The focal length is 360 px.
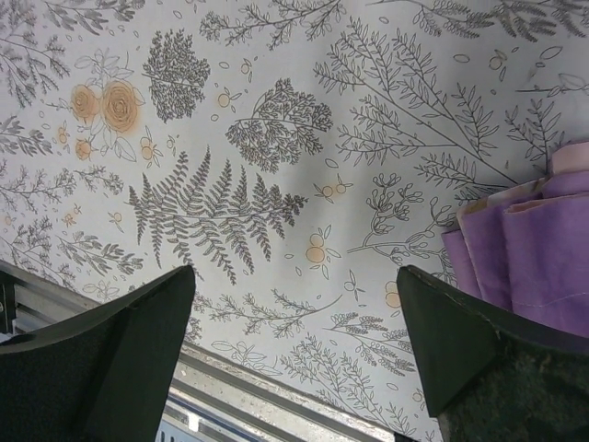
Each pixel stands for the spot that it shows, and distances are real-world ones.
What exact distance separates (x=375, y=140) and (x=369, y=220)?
0.158ft

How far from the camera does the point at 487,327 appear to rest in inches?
3.23

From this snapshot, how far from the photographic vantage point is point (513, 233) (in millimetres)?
170

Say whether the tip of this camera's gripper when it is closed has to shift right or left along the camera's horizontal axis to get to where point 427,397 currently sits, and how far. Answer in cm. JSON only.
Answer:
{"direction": "right", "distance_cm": 4.4}

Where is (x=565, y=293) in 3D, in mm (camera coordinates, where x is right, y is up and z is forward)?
(130, -33, 173)

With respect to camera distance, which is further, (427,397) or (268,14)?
(268,14)

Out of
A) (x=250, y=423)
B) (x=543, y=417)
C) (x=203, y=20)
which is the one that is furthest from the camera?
(x=250, y=423)

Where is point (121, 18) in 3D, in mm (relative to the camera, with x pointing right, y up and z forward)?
(-132, 154, 265)

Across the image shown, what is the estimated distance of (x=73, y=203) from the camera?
0.325 m

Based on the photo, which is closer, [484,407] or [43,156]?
[484,407]

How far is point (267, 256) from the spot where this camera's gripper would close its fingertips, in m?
0.108

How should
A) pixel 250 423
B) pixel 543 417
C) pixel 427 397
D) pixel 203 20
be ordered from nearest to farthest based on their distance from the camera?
1. pixel 543 417
2. pixel 427 397
3. pixel 203 20
4. pixel 250 423

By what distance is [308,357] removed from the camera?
0.259m

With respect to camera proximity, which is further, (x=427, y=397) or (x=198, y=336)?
(x=198, y=336)

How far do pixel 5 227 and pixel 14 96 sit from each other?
13.7 cm

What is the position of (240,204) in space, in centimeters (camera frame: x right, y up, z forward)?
(-4.1, 1.4, 25.6)

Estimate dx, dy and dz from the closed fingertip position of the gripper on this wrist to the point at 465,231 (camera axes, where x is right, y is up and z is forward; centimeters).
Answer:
(8.8, 1.5, 3.8)

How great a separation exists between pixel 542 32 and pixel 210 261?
244 millimetres

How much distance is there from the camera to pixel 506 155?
7.35 inches

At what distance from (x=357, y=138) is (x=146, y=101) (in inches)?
6.50

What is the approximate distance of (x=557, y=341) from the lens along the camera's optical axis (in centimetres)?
6.9

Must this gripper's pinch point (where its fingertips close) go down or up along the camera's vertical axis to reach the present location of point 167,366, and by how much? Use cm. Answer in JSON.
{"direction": "down", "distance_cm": 2.9}

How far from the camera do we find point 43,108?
316 mm

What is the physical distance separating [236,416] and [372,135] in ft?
0.811

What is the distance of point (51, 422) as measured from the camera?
0.218ft

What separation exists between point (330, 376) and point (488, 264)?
13.4 cm

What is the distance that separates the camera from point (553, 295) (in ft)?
0.568
